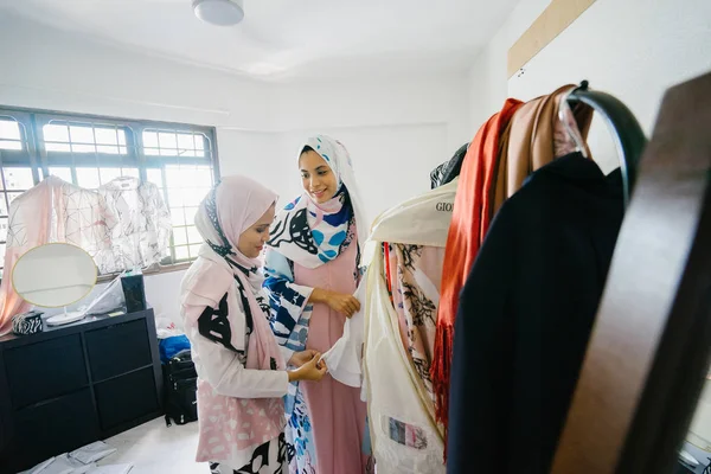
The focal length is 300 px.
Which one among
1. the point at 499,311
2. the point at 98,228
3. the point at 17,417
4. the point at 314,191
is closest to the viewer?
the point at 499,311

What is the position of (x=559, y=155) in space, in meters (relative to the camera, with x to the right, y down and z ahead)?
(0.26, -0.10, 0.38)

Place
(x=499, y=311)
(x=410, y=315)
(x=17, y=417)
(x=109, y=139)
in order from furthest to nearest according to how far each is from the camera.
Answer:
(x=109, y=139)
(x=17, y=417)
(x=410, y=315)
(x=499, y=311)

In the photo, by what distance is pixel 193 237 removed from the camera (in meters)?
3.21

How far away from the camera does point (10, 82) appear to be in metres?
2.04

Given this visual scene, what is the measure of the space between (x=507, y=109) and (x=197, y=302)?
831 mm

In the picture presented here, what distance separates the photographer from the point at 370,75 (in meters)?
3.05

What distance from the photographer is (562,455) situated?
229 mm

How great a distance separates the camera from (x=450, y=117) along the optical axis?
3.16 meters

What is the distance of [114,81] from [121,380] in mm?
2309

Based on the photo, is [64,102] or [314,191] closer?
[314,191]

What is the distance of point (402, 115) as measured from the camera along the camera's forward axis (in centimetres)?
322

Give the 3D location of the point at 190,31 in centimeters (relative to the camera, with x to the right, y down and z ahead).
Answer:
(-120, -149, 218)

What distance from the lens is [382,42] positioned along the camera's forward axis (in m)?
2.39

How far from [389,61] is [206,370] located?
284cm

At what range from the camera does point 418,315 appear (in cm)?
64

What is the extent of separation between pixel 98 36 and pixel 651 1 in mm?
3154

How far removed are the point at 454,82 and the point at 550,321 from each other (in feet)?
10.9

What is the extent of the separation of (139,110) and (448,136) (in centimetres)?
294

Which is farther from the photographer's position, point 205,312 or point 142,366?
point 142,366

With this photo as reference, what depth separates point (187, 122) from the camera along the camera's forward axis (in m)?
2.92

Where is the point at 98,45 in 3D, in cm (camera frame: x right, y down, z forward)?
(-199, -149, 234)
